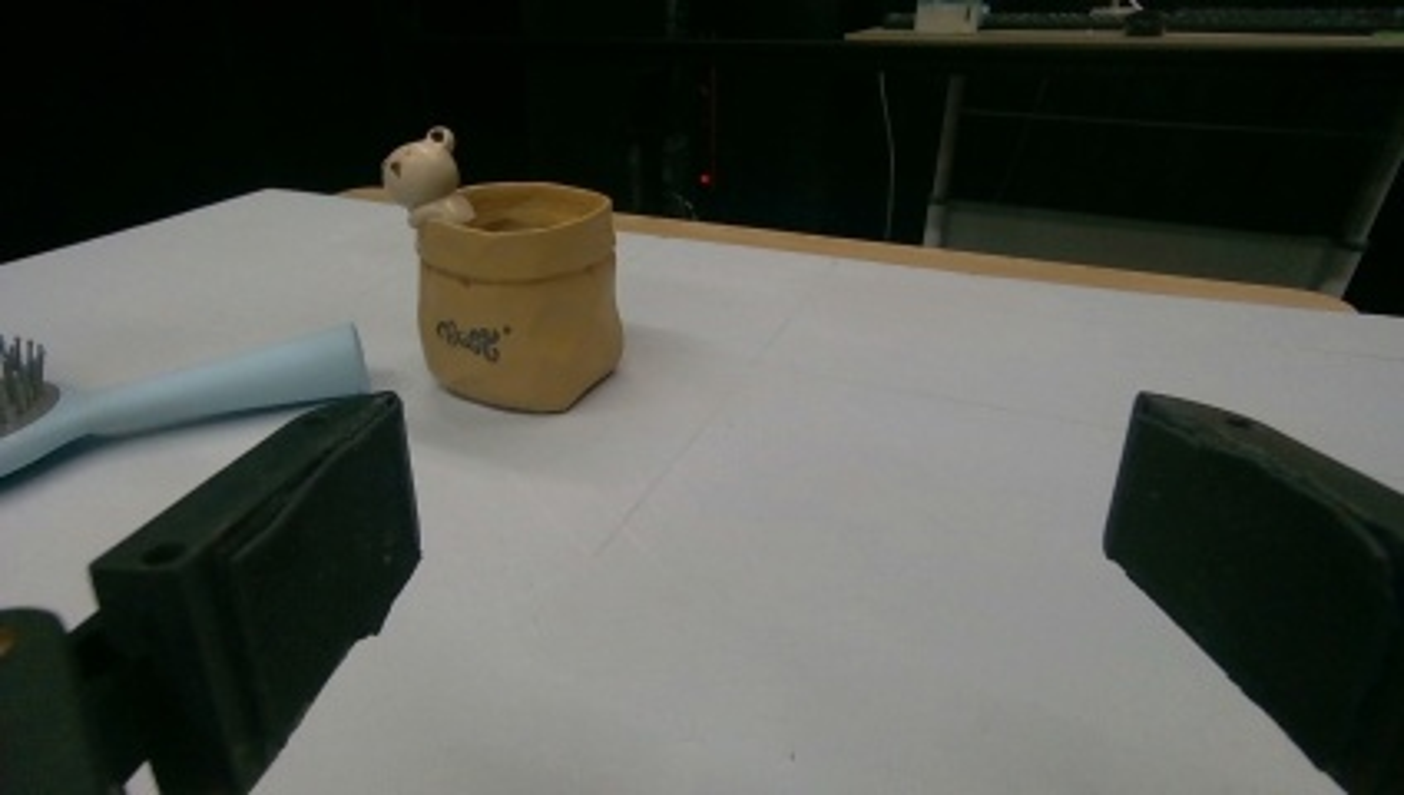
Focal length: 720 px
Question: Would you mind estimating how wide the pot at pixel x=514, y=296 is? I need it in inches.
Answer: 3.0 in

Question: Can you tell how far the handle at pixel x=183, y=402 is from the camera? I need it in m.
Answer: Roughly 0.285 m.

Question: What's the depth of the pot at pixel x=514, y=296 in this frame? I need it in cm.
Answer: Close to 26.5 cm.

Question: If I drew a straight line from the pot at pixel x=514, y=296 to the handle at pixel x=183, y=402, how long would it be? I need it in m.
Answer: It's about 0.144 m.

